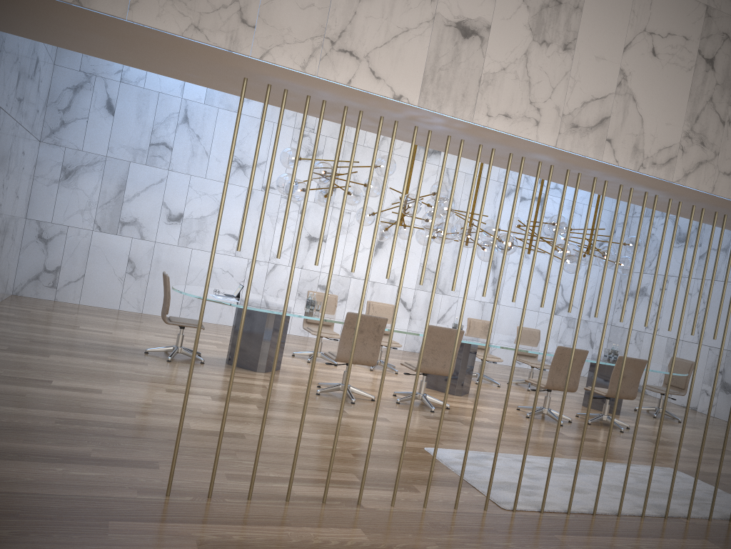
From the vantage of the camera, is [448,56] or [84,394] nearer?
[448,56]

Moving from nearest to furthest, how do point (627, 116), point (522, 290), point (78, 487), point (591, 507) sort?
point (78, 487)
point (627, 116)
point (591, 507)
point (522, 290)

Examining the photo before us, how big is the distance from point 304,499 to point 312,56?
8.77 feet

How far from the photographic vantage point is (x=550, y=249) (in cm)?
1367

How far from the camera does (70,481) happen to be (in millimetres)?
3612

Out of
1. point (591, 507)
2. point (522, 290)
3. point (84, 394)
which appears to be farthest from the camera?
point (522, 290)

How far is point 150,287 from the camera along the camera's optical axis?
429 inches

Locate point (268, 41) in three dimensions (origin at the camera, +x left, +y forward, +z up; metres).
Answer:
(0.52, 3.39, 1.25)

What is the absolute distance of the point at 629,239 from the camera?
959 cm

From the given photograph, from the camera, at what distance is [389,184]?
40.2 ft

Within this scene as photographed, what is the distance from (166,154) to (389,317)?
4.79 m

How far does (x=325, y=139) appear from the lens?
11.8 meters

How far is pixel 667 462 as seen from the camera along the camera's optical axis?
7.09 meters

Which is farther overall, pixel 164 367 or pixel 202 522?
pixel 164 367

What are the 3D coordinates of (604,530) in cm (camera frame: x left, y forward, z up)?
(-169, 448, -181)

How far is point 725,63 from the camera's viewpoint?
4.51 meters

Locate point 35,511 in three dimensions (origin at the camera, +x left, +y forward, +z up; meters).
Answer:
(1.66, 3.18, -1.19)

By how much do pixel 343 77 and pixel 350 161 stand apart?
1.75 ft

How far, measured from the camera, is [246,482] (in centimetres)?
411

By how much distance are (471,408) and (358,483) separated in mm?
3818

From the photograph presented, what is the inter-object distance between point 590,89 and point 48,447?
4.20 metres

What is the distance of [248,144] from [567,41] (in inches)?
316

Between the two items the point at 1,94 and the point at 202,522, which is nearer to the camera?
the point at 202,522
